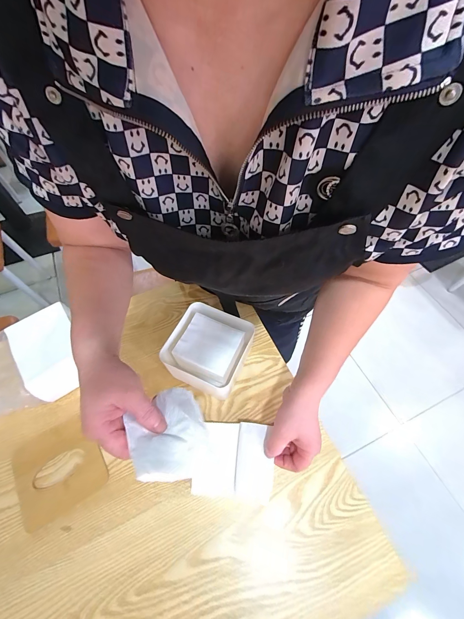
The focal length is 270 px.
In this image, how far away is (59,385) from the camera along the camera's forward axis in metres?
0.460

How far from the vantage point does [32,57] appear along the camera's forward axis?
0.176 meters

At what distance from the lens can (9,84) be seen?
0.611ft

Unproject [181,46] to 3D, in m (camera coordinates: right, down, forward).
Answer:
(-0.029, -0.151, 0.157)

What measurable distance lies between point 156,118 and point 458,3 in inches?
6.13

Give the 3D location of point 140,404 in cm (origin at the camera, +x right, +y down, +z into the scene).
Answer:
(-9.1, 9.5, 27.2)

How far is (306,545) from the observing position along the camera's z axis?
38.8cm

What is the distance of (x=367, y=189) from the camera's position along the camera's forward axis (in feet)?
0.636

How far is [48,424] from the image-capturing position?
47.4 centimetres

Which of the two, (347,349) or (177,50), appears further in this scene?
(347,349)

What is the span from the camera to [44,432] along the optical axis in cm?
46.7

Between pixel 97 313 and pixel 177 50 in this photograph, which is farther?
pixel 97 313

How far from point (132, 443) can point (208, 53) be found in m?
0.299

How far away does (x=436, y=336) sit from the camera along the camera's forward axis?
1489 mm

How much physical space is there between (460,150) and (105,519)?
1.854ft

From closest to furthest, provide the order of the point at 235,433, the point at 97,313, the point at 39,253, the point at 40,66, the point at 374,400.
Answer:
the point at 40,66, the point at 97,313, the point at 235,433, the point at 374,400, the point at 39,253

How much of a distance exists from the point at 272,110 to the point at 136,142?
0.340ft

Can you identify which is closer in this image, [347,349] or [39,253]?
[347,349]

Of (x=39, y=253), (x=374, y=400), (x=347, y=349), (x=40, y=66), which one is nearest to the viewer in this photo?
(x=40, y=66)

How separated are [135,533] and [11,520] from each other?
0.185 metres

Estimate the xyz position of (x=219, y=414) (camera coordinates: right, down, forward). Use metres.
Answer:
(-0.022, 0.184, 0.480)

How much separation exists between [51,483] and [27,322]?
26.0 cm

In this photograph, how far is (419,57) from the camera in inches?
5.21
